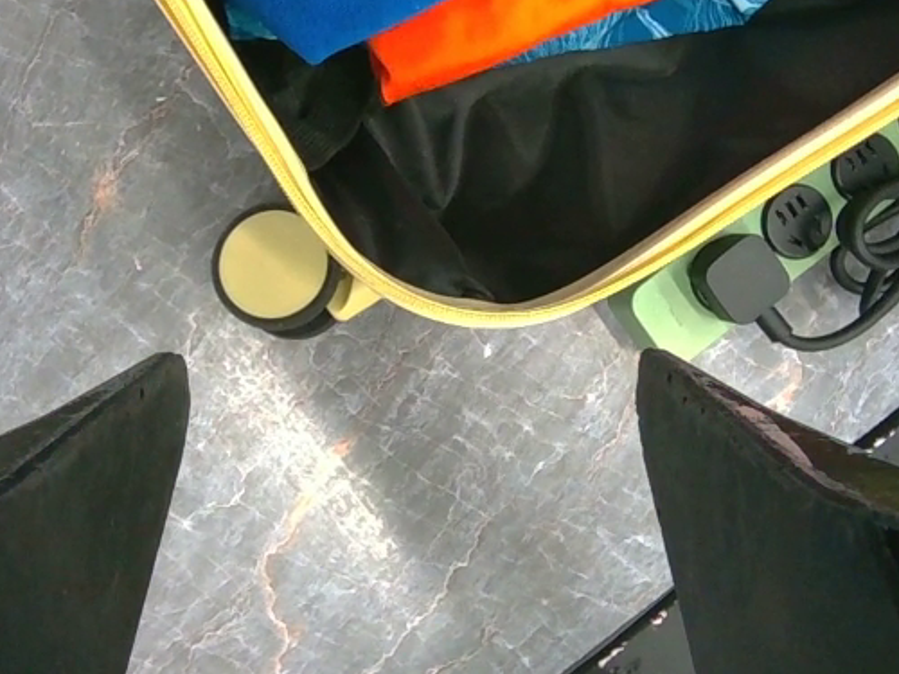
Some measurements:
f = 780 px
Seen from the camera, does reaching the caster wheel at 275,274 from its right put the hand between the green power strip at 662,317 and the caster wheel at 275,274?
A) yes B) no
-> A
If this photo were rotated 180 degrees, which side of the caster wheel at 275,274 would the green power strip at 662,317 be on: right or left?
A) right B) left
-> B
